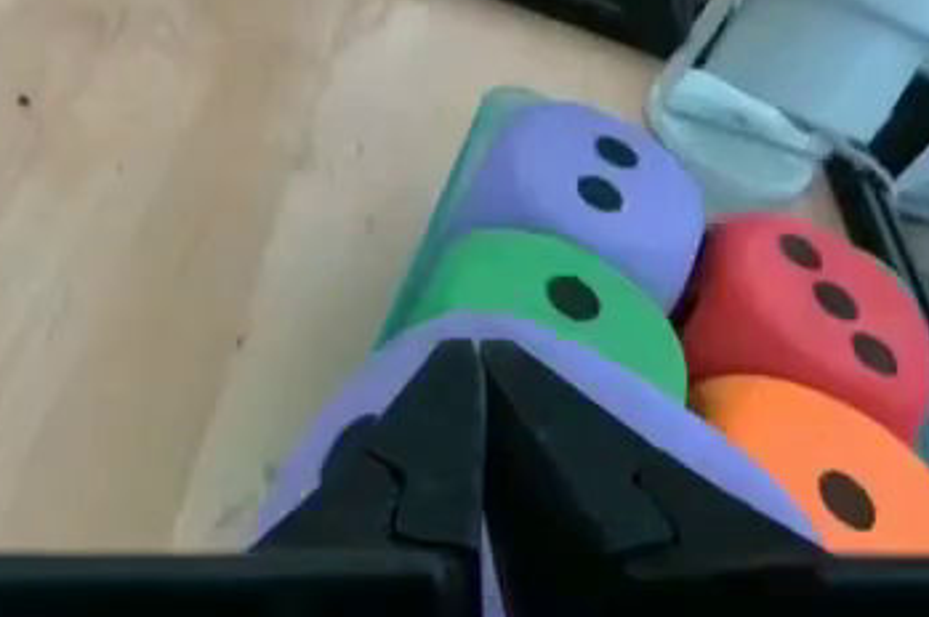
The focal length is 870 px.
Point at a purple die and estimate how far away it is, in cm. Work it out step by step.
Pixel: (578, 182)
Edges: (480, 165), (700, 230)
Size in pixels = sqrt((700 - 480)^2 + (230 - 165)^2) = 229 px
Physical size: about 7.4 cm
Distance from the camera = focal length * physical size / size in pixels = 870 * 7.4 / 229 = 28.1 cm
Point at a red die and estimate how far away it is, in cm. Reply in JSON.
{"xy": [802, 312], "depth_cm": 27.5}
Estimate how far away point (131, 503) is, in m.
0.253
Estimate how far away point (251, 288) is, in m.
0.319
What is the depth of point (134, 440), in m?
0.266
